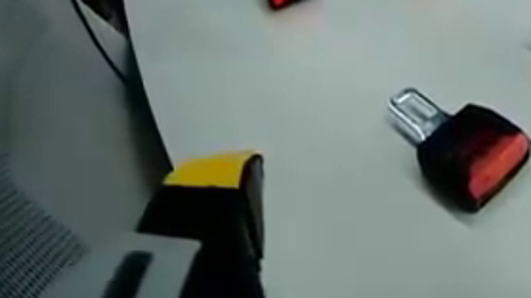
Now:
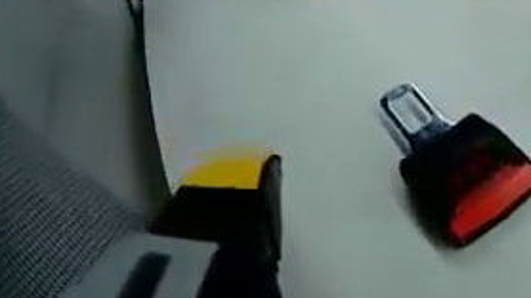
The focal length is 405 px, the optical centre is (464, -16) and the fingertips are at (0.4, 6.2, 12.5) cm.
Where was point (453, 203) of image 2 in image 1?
[466, 174]
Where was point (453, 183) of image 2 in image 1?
[463, 158]
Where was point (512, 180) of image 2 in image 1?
[512, 150]
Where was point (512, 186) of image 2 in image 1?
[512, 155]
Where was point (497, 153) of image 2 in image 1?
[497, 131]
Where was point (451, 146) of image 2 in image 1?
[457, 129]
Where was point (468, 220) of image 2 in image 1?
[481, 185]
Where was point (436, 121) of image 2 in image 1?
[440, 112]
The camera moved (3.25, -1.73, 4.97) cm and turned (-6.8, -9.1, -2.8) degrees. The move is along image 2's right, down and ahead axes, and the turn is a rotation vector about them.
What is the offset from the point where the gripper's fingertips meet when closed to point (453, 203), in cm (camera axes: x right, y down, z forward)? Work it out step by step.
Same point in image 1: (466, 174)
Lens distortion: too large to triangulate
Depth: about 14.6 cm
Right of the camera: about -0.4 cm
Down from the camera: about 8.8 cm
From the fingertips = (right, down, depth) - fingertips = (-0.4, 8.8, 14.6) - (0.4, 6.2, 12.5) = (-0.8, 2.6, 2.1) cm
Between the fingers? no
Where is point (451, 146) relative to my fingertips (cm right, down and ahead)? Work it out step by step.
Same point in image 1: (457, 129)
Lens distortion: small
Corrected for the turn = (457, 129) rotated by (6.8, 9.1, 2.8) degrees = (515, 79)
Disparity in y = 79 - 146 = -67 px
Pixels from centre = 79 - (-16) = 95 px
Depth = (focal length * move down - pixels from centre * move ahead) / disparity = (405 * (-1.73) - 95 * 4.97) / (-67) = (-700.65 - 472.15) / (-67) = -1172.8 / (-67) = 17.5 cm
Right of the camera: about -0.6 cm
Down from the camera: about 7.4 cm
From the fingertips = (right, down, depth) - fingertips = (-0.6, 7.4, 17.5) - (0.4, 6.2, 12.5) = (-1.0, 1.2, 5.0) cm
Between the fingers? no
